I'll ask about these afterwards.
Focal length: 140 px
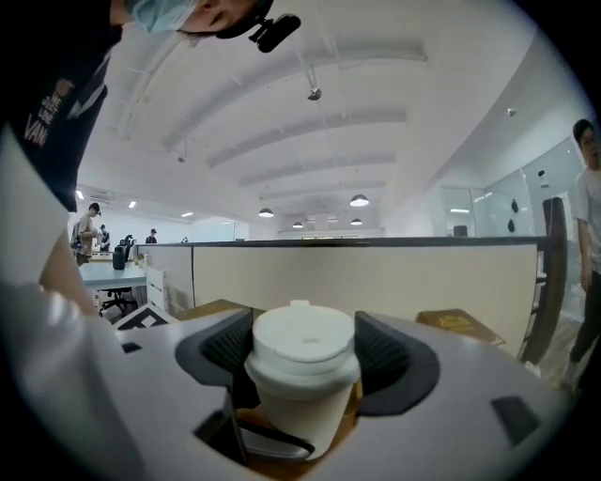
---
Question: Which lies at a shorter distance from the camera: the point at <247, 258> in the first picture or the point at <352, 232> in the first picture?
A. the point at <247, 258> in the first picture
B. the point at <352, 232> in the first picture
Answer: A.

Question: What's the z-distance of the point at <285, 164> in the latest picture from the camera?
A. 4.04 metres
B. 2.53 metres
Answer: A.

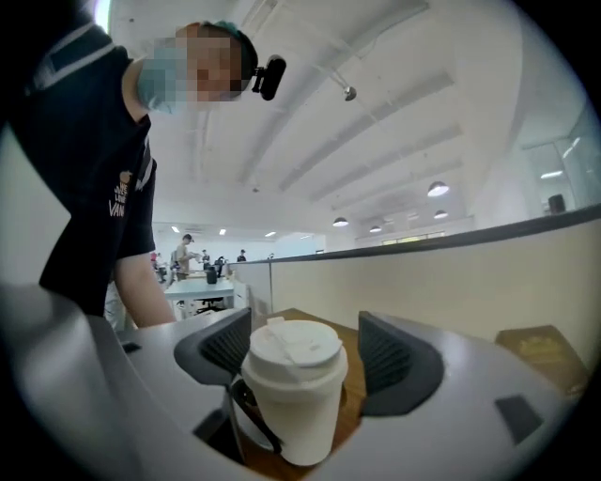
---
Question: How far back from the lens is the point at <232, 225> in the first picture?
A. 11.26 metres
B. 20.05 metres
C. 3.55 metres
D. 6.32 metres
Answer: D.

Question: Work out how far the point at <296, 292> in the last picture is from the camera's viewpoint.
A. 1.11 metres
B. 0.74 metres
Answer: B.

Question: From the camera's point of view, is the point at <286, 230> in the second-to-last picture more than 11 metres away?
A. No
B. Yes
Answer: A.

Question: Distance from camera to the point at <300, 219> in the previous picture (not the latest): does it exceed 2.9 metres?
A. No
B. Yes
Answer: B.

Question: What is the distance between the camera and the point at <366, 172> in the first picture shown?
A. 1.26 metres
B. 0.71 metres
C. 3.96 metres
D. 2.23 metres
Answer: C.

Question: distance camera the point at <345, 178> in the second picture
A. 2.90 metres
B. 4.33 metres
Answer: B.

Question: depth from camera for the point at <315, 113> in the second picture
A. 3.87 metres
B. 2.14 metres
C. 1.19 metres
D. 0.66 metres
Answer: B.

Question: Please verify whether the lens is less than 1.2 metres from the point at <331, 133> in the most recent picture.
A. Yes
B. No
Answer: B.

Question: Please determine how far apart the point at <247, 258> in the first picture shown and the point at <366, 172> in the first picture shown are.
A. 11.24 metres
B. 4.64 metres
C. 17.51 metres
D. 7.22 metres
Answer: B.

